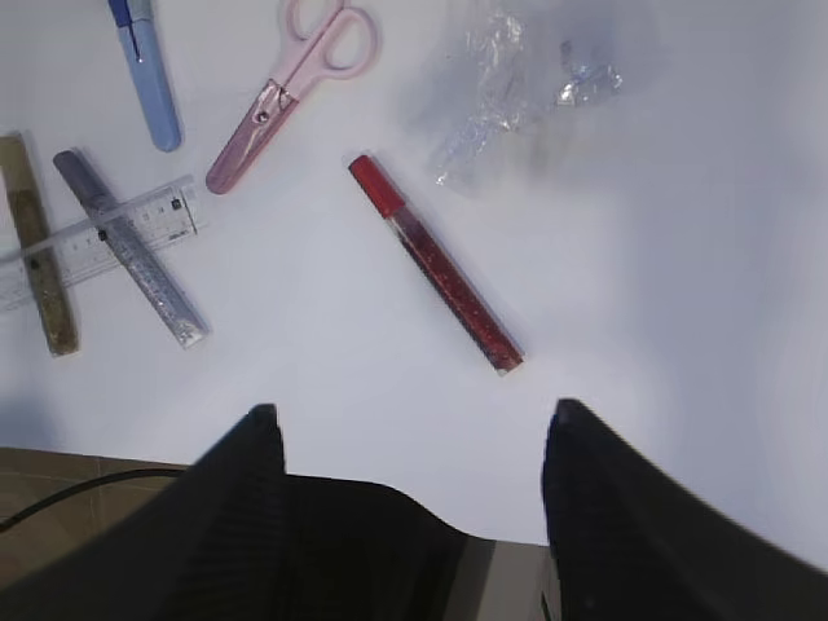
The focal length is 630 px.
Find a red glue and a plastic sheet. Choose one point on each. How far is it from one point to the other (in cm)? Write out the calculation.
Red glue: pixel (434, 265), depth ≈ 31.6 cm
Plastic sheet: pixel (518, 78), depth ≈ 30.0 cm
Offset in the image plane ≈ 9.6 cm
Depth offset = 31.6 − 30.0 = 1.6 cm
Straight-line distance = √(offset in the image plane² + depth offset²) = √(9.6² + 1.6²) = 9.7 cm
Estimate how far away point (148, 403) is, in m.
0.379
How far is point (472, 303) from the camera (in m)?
0.315
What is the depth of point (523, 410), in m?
0.325
